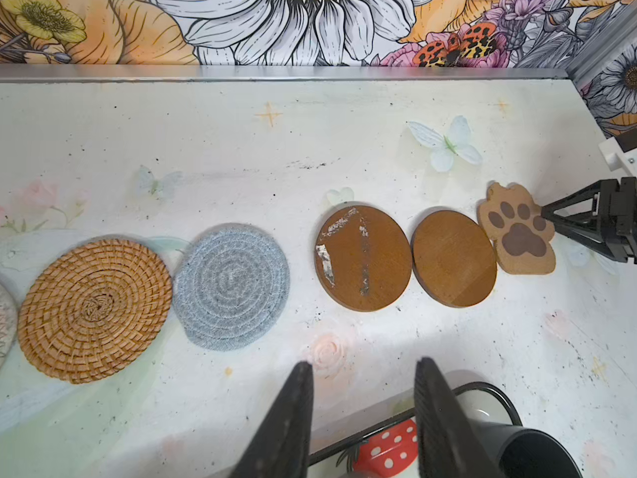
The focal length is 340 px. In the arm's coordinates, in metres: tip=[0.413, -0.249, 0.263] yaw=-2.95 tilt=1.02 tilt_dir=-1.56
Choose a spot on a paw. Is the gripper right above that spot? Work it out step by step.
Paw: pixel (518, 230)
Where the gripper would land: (286, 396)
Offset right in the image ≈ 0.285 m
Offset up in the image ≈ 0.177 m
Image right, in the arm's axes = (cos(yaw), sin(yaw)) = (cos(-2.95), sin(-2.95)) = (-0.982, -0.190)
Image up, in the arm's axes = (-sin(yaw), cos(yaw)) = (0.190, -0.982)
Move = offset right * image right + offset up * image up = 0.285 * (-0.982, -0.190) + 0.177 * (0.190, -0.982) = (-0.246, -0.228) m
Goal = tip + move = (0.413, -0.249) + (-0.246, -0.228) = (0.167, -0.477) m
Length of the move = sqrt((-0.246)^2 + (-0.228)^2) = 0.335 m
Lined up (within 0.02 m)? 0.335 >= 0.02, so no
